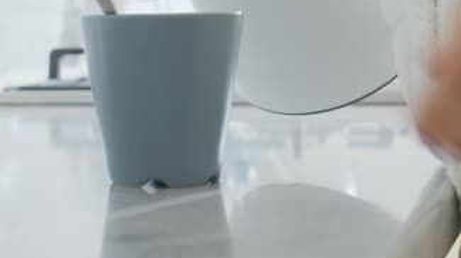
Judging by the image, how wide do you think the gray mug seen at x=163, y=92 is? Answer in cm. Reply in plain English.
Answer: The gray mug seen at x=163, y=92: about 9.3 cm.
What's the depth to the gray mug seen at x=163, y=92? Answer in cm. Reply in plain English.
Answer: It's about 80.2 cm away.
